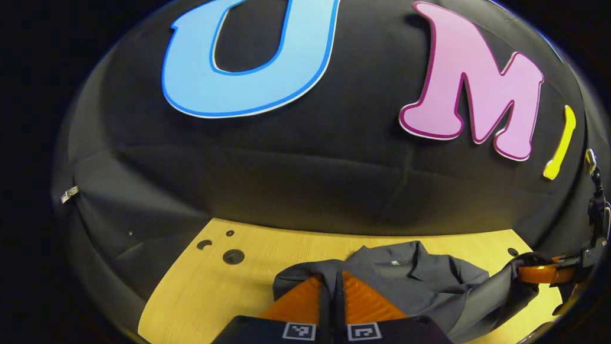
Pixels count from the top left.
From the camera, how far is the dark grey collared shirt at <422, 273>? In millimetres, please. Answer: Its depth is about 299 millimetres.
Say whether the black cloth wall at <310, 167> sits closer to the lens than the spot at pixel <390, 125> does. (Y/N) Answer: N
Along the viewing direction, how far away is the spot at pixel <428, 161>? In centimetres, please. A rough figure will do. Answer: Roughly 27 centimetres.
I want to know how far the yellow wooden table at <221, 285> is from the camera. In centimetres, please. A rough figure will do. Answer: The camera is 30 centimetres from the yellow wooden table at <221, 285>.
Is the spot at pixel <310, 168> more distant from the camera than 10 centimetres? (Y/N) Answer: Y
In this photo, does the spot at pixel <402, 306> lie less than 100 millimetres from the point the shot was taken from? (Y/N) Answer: N
